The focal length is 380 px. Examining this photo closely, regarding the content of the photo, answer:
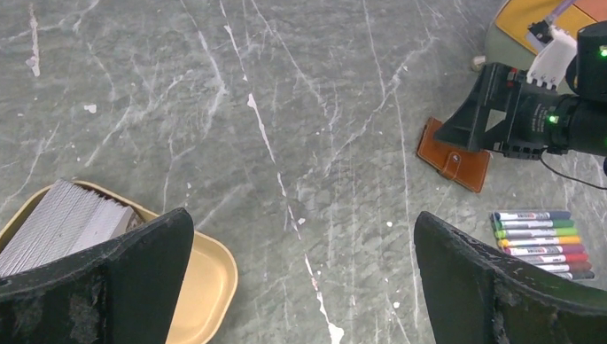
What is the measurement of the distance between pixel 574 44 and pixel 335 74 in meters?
0.29

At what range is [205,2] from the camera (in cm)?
53.3

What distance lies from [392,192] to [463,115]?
12.7cm

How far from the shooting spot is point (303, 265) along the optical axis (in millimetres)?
414

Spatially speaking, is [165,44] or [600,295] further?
[165,44]

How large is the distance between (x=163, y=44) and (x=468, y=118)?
385 millimetres

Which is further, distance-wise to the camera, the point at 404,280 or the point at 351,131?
the point at 351,131

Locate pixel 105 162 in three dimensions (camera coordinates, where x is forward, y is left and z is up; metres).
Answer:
(0.400, 0.204, 0.010)

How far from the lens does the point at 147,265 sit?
11.2 centimetres

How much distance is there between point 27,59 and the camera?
423mm

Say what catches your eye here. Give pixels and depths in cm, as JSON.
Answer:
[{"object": "credit cards", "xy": [62, 227], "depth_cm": 31.1}]

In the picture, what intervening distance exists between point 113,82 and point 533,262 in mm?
569

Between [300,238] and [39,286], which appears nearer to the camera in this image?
[39,286]

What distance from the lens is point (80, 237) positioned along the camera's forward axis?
0.31 m

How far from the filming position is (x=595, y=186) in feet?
2.01

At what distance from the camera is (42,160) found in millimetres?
384

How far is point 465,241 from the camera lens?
0.349ft

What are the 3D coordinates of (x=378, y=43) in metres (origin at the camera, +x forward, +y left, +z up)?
(0.604, -0.120, 0.205)
